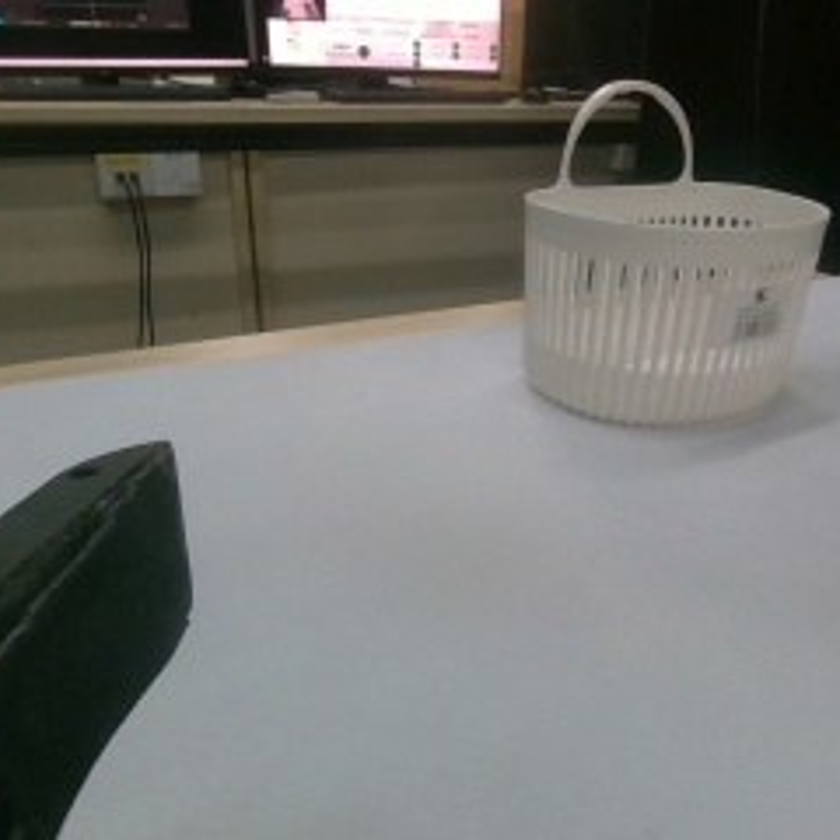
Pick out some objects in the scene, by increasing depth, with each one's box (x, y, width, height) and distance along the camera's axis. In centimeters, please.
- white plastic basket: [525, 80, 305, 344], 34.8 cm
- white power socket: [94, 150, 109, 50], 132.4 cm

